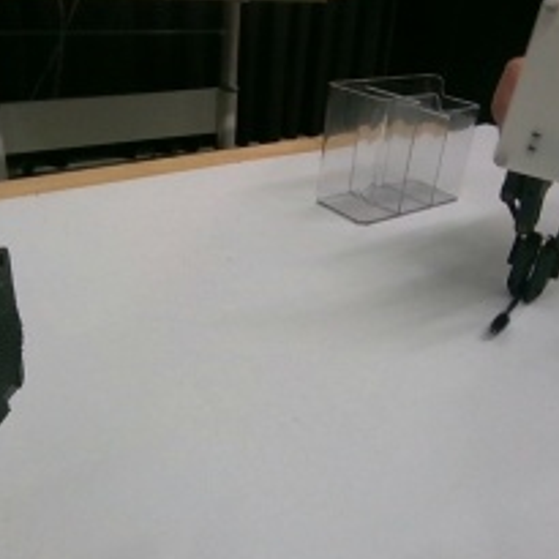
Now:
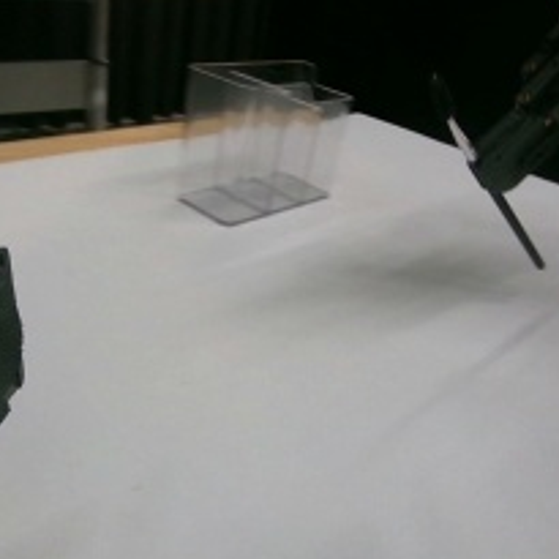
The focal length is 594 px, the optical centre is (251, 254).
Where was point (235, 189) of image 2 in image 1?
[369, 194]
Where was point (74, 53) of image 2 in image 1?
[208, 81]
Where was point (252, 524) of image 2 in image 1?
[391, 455]
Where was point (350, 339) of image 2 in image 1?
[477, 321]
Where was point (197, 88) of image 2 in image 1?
[335, 103]
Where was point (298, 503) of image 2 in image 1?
[431, 443]
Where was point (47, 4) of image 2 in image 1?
[184, 38]
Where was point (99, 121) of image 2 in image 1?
[229, 143]
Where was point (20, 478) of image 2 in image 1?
[205, 407]
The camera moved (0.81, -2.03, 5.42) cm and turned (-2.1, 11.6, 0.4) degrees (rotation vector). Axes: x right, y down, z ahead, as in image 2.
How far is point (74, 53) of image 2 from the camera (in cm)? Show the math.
In image 1: (208, 81)
Lens distortion: small
With the camera's turn undone = (208, 81) rotated by (2.1, -11.6, -0.4) degrees = (81, 51)
Shift in x = 81 - 74 = 7 px, too small to triangulate
Estimated depth ~ 217.7 cm
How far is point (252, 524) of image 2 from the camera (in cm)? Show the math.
In image 1: (391, 455)
Lens distortion: small
With the camera's turn undone = (391, 455) rotated by (2.1, -11.6, -0.4) degrees = (269, 426)
Shift in y = 426 - 524 = -98 px
Pixels from centre = 426 - 254 = 172 px
Depth = (focal length * move down - pixels from centre * move ahead) / shift = (594 * (-2.03) - 172 * 5.42) / (-98) = (-1205.82 - 932.24) / (-98) = -2138.06 / (-98) = 21.8 cm
